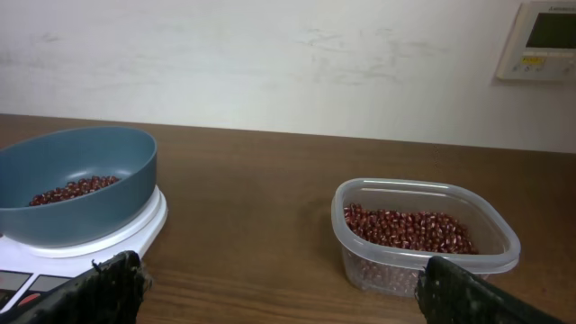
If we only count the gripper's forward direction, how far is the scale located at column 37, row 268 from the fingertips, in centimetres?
13.4
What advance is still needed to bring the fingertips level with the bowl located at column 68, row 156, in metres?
0.258
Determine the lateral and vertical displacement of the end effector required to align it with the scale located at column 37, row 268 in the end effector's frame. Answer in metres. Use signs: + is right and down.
[-0.236, 0.136]
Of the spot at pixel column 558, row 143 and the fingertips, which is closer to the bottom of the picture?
the fingertips
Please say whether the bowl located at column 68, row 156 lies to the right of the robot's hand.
nope
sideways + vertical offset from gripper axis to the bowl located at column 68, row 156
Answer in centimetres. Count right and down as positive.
[-27.2, 7.3]
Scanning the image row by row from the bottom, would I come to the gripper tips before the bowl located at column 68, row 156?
yep
